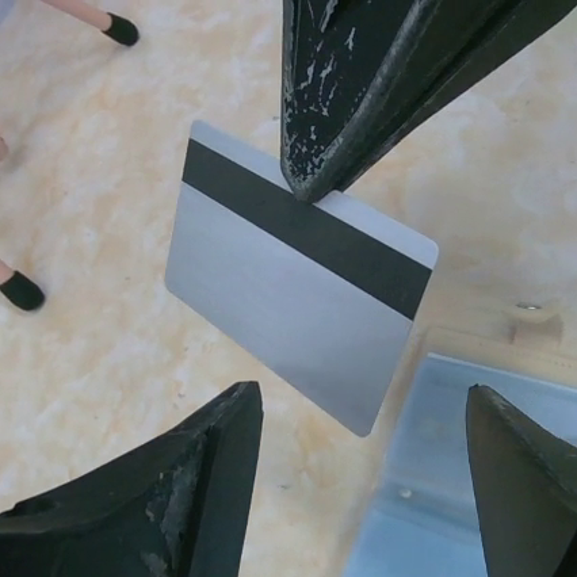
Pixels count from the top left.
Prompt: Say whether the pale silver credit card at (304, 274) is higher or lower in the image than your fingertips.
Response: The pale silver credit card at (304, 274) is higher in the image.

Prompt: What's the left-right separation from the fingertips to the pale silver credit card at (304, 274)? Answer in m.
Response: I'd say 0.014 m to the left.

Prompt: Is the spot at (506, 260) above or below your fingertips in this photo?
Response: In the photo, the spot at (506, 260) is above the fingertips.

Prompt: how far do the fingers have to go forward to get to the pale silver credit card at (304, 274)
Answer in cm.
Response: Roughly 2.1 cm ahead of the tips.

